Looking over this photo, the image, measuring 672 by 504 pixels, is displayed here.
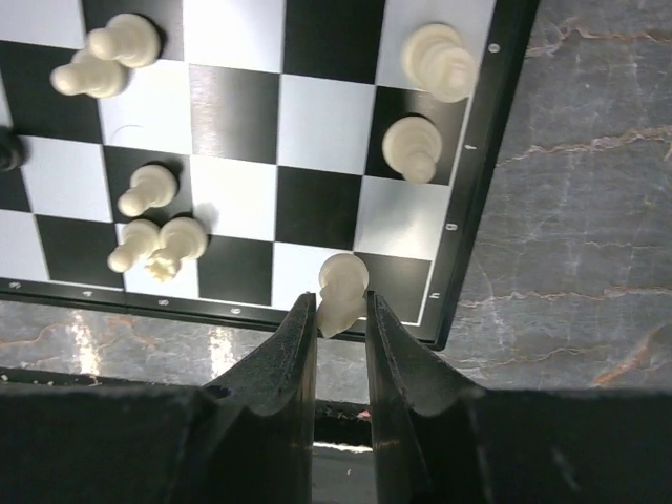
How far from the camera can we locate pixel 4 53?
15.3 cm

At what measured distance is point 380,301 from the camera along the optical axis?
134mm

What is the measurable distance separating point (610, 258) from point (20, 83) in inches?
9.38

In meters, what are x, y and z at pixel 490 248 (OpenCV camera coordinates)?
(0.067, -0.002, 0.194)

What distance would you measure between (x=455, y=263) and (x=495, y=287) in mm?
35

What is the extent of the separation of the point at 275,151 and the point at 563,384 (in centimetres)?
18.4

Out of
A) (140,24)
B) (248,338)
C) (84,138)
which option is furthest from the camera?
(248,338)

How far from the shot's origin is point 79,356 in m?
0.238

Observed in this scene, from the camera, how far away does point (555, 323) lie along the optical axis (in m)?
0.210

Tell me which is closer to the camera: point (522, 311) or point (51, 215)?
point (51, 215)

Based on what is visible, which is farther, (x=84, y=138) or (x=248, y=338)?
(x=248, y=338)

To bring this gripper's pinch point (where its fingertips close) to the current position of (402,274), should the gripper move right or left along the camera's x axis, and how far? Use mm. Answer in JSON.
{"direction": "right", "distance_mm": 25}

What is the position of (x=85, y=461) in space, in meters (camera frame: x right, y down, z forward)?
(-0.017, 0.014, 0.031)

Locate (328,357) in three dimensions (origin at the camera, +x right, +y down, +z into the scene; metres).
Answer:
(-0.004, 0.053, 0.228)

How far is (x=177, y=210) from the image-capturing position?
17.6 cm

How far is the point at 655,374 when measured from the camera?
220 mm

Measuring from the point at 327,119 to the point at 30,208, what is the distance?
12.3 centimetres

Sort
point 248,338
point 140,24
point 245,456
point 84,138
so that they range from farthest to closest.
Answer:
point 248,338, point 84,138, point 140,24, point 245,456

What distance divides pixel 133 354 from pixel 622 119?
0.804ft

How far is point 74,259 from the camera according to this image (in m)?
0.190

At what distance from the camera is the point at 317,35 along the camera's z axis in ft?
0.471

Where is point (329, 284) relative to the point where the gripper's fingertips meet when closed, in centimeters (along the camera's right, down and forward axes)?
(-0.5, -0.7, 1.1)

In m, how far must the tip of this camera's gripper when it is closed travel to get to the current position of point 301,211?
0.044

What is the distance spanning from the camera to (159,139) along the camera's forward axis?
0.163 meters

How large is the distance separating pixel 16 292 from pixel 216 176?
0.111 meters

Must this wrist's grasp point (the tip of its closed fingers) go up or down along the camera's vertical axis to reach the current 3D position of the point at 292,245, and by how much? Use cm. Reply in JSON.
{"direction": "up", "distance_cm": 2.1}

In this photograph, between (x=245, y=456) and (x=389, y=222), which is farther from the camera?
(x=389, y=222)
